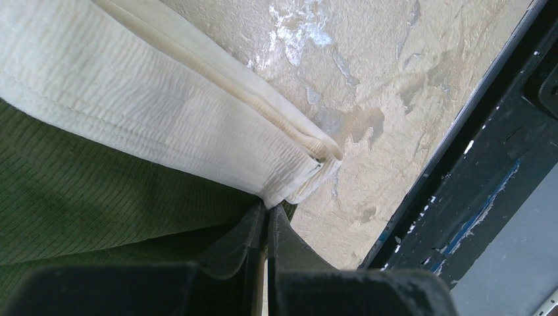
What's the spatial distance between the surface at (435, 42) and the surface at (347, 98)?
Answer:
57 mm
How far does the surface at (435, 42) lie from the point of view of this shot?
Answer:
147 mm
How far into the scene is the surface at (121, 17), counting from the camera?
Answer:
88 mm
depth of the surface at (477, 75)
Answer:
169 mm
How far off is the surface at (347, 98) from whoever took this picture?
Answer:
142 mm
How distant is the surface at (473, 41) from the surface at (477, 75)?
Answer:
23 mm
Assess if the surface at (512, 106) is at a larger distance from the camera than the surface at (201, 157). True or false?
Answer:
true
